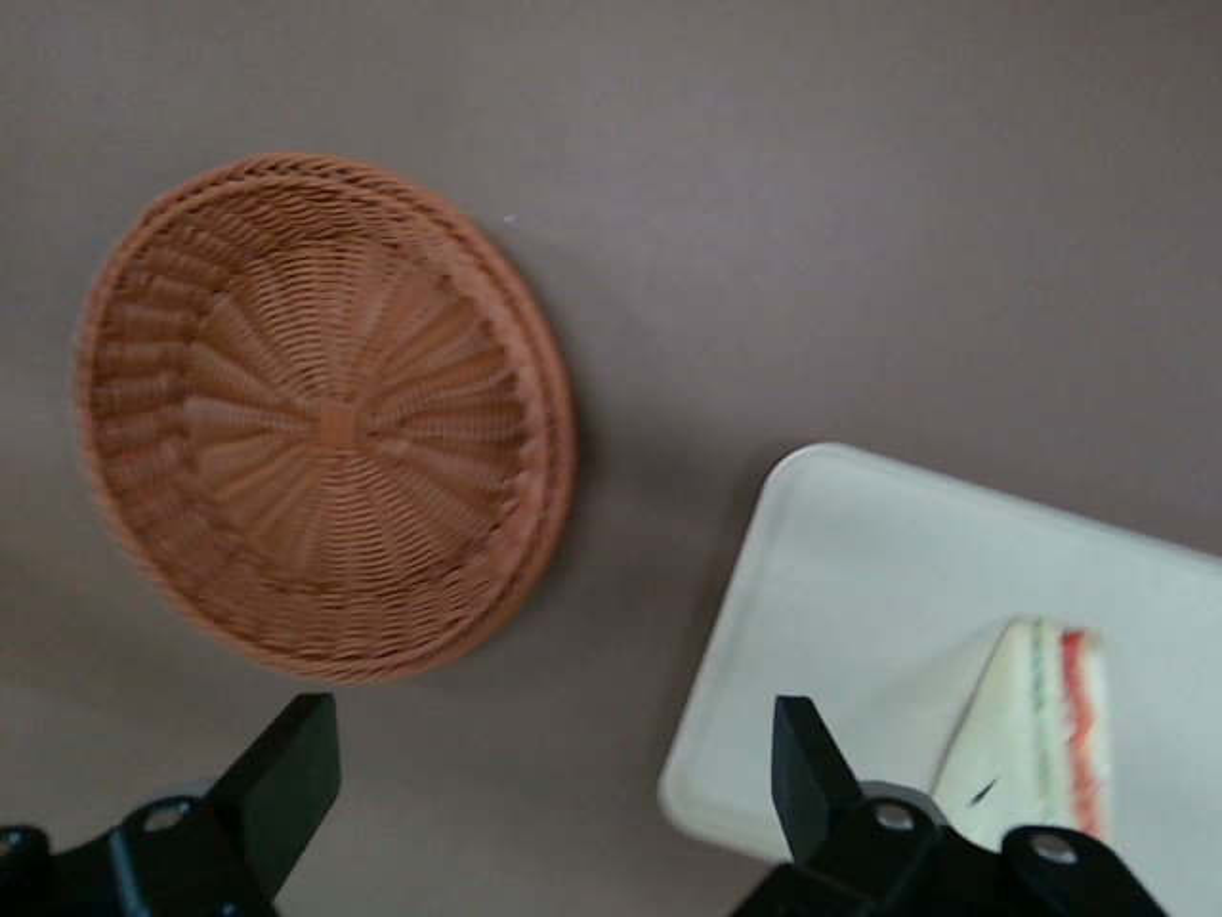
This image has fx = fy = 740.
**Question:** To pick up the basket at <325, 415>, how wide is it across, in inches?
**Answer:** Around 11.5 in

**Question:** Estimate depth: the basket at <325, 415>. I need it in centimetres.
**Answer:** Around 45.0 cm

